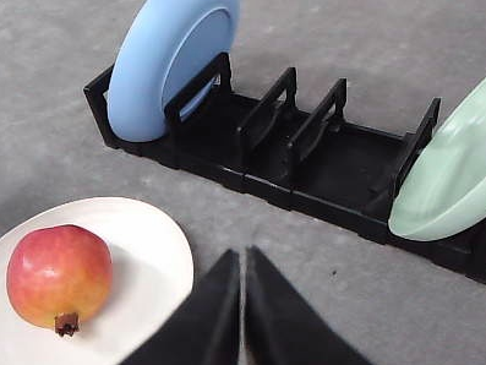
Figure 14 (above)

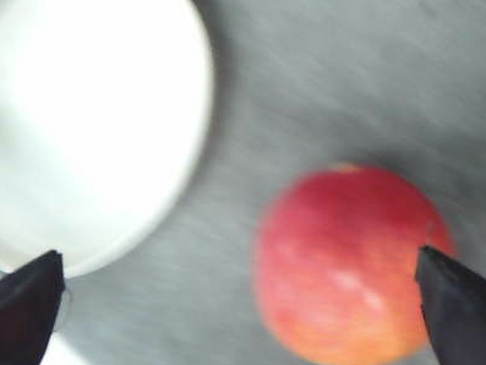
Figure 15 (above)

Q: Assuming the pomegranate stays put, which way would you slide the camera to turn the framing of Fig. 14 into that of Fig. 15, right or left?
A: left
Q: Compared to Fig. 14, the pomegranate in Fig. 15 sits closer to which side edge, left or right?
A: right
